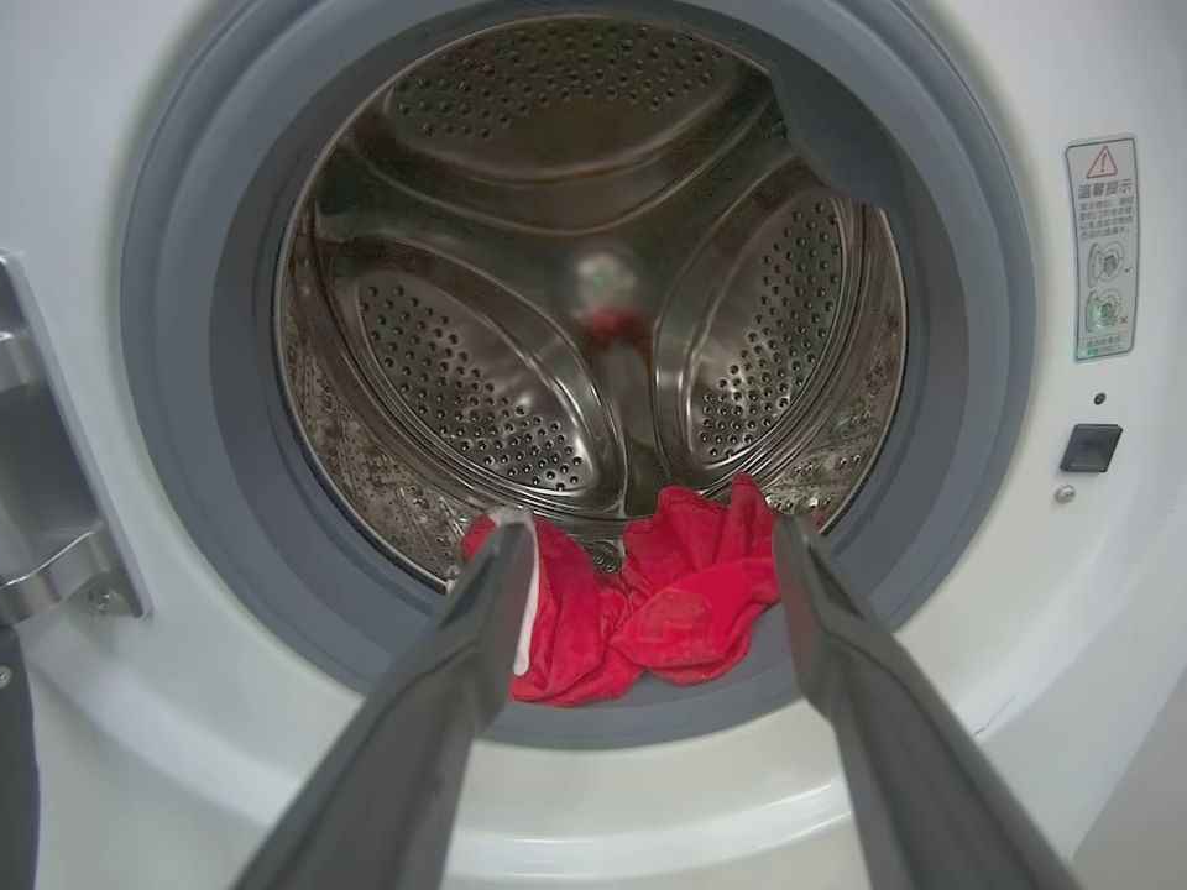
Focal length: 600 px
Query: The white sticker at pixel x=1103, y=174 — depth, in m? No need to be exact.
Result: Close to 0.20 m.
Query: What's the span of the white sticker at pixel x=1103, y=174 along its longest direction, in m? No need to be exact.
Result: Around 0.08 m long.
